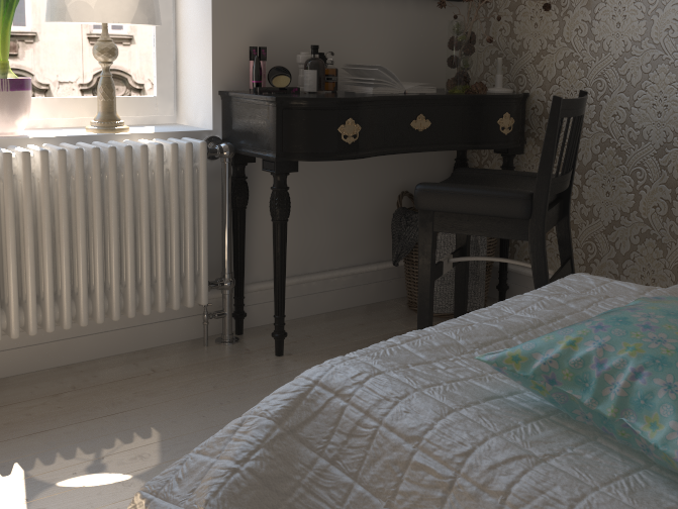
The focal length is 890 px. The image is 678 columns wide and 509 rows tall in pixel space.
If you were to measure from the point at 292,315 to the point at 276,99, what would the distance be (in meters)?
0.91

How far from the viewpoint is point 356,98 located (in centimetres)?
271

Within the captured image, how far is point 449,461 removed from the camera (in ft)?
3.66

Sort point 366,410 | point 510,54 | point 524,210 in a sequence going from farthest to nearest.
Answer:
point 510,54
point 524,210
point 366,410

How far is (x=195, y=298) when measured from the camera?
289 cm

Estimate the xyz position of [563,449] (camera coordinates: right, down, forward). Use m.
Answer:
(0.27, 0.23, 1.08)

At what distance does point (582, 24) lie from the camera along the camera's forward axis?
3.02 meters

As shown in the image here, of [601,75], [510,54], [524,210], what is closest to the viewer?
[524,210]

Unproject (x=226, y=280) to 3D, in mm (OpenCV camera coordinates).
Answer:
(-362, 81, 2948)

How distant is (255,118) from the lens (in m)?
2.76

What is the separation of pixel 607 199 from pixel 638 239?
0.18 metres

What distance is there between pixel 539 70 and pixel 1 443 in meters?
2.14

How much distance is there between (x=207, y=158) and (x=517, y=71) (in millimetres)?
1219

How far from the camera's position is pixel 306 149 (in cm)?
269

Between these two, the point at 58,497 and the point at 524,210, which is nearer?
the point at 58,497

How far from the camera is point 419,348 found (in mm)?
1409

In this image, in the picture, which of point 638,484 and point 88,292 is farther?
point 88,292

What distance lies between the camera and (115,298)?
8.80 feet

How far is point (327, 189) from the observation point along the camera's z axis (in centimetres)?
325

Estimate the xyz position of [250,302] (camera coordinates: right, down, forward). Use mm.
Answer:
(-306, 164, 3141)

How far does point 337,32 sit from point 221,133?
58 cm

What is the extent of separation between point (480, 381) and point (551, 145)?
125 cm
